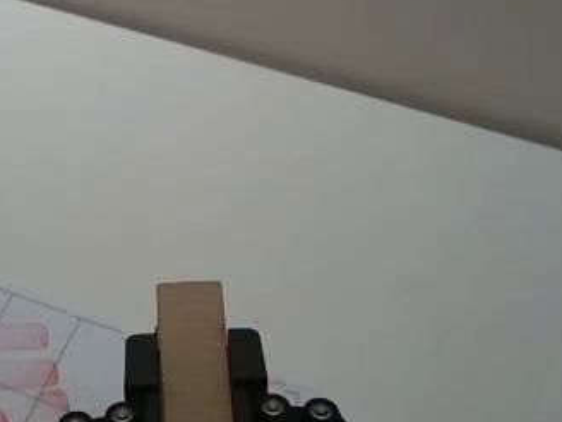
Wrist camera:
**How far back from the lens is the surface at (542,285) (inches)? Round it. Number only.**
13

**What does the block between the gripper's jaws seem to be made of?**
Wood

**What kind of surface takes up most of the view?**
A plain, smooth white surface

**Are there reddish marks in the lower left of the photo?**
Yes, there are several pale red marks there.

